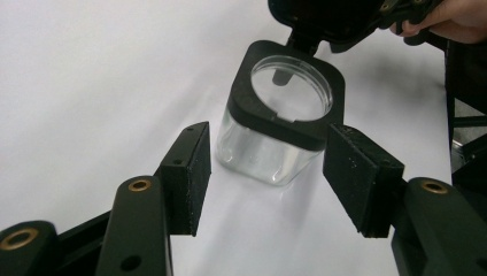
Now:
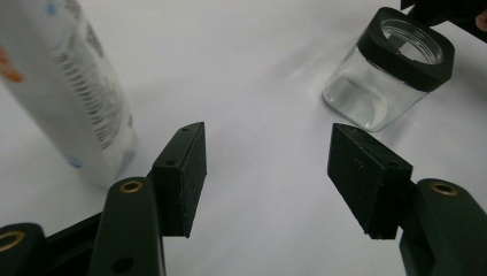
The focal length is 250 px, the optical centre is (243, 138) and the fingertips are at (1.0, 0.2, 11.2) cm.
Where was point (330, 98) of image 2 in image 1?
[227, 158]
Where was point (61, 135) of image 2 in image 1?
out of view
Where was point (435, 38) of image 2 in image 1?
[322, 71]
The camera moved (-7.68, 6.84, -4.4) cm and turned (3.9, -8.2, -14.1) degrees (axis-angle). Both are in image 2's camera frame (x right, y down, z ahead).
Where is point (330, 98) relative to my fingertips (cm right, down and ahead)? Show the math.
In image 1: (227, 158)
Lens distortion: small
Corrected for the turn = (227, 158) rotated by (-3.9, 8.2, 14.1) degrees = (256, 175)
Disparity in y = 175 − 98 = 77 px
Pixels from centre = 175 − 138 = 37 px
Depth = (focal length × move down − pixels from centre × move ahead) ÷ disparity = (250 × 6.84 − 37 × (-4.4)) ÷ 77 = (1710 − (-162.8)) ÷ 77 = 1872.8 ÷ 77 = 24.3 cm
Right of the camera = (x − centre x) × depth ÷ focal length = (330 − 243) × 24.3 ÷ 250 = 8.5 cm
Down from the camera = (y − centre y) × depth ÷ focal length = (98 − 138) × 24.3 ÷ 250 = -3.9 cm
From the fingertips = (right, down, depth) − fingertips = (8.5, -3.9, 24.3) − (1.0, 0.2, 11.2) = (7.5, -4.1, 13.1) cm
Between the fingers? no
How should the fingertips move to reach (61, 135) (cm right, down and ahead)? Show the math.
In image 1: out of view, so can't triangulate
Depth ≈ 12.0 cm
Right of the camera = (x − centre x) × depth ÷ focal length = (61 − 243) × 12.0 ÷ 250 = -8.7 cm
Down from the camera = (y − centre y) × depth ÷ focal length = (135 − 138) × 12.0 ÷ 250 = -0.1 cm
From the fingertips = (right, down, depth) − fingertips = (-8.7, -0.1, 12.0) − (1.0, 0.2, 11.2) = (-9.7, -0.3, 0.8) cm
Between the fingers? no
